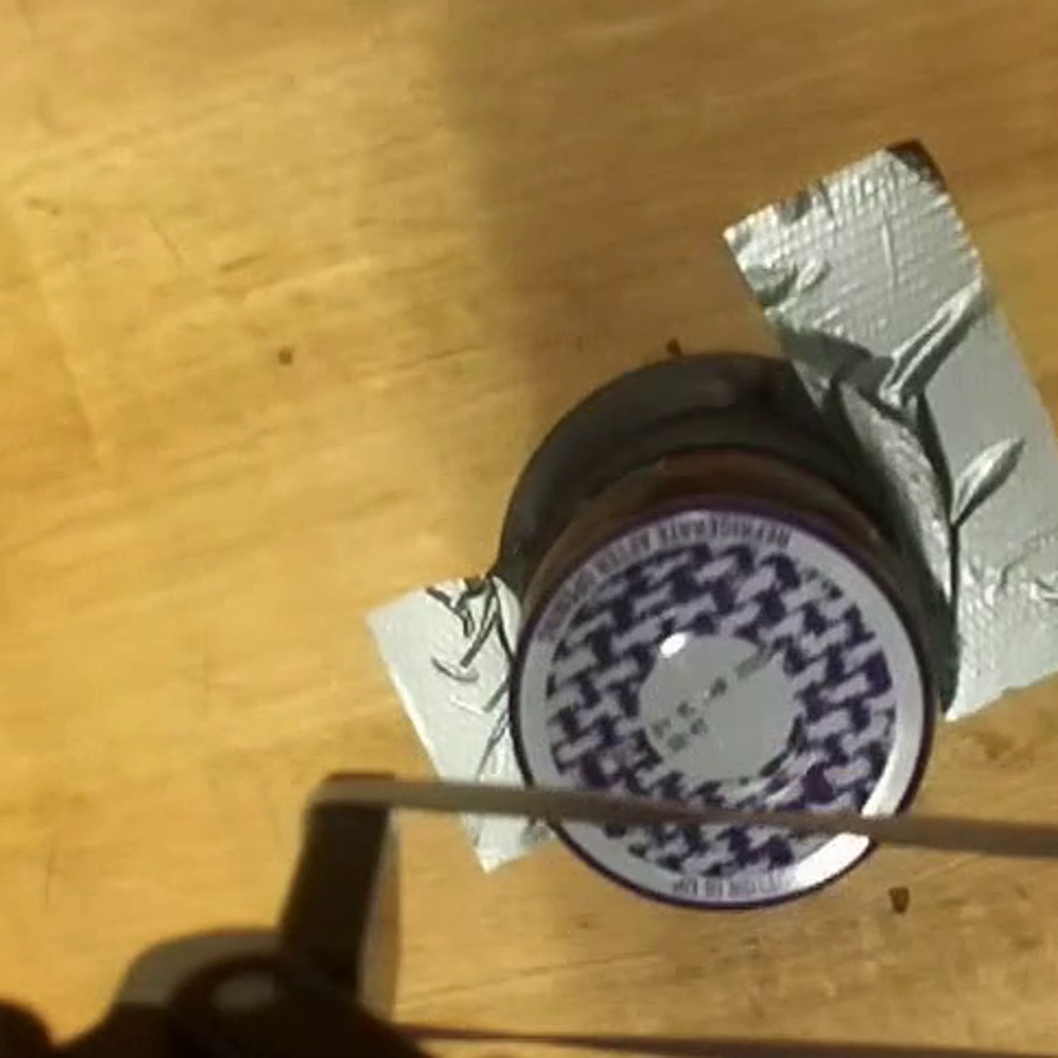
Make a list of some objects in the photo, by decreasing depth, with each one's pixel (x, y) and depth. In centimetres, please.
- silver duct tape: [447, 648], 39.3 cm
- jar with purple lid: [722, 604], 25.0 cm

